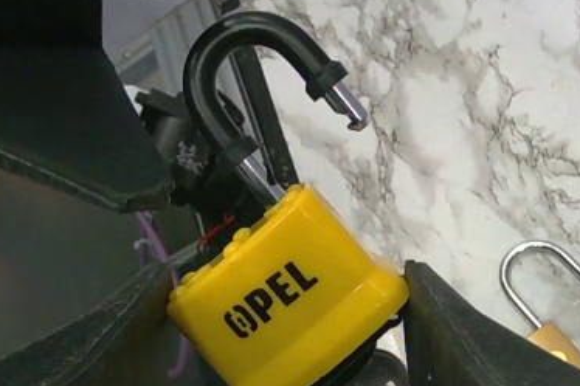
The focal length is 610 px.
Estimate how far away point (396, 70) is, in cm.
58.8
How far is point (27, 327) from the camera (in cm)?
68.2
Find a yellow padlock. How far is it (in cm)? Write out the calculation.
Position in the image: (293, 295)
Edge pixels: (211, 363), (356, 241)
Size in pixels = √((356 − 211)² + (363 − 241)²) = 189 px
True size ≈ 4.1 cm
Distance from the camera = focal length × true size ÷ size in pixels = 610 × 4.1 ÷ 189 = 13.2 cm
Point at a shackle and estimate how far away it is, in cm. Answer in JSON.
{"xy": [242, 28], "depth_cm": 13.6}
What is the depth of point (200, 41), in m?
0.138
